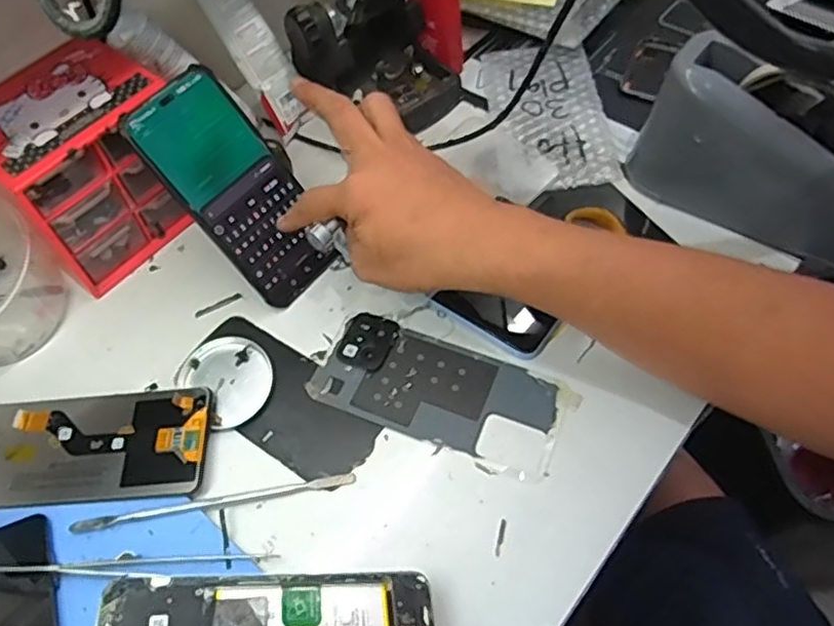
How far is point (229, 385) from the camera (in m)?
0.442
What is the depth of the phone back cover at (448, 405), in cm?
44.0
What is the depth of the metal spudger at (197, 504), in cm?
39.9
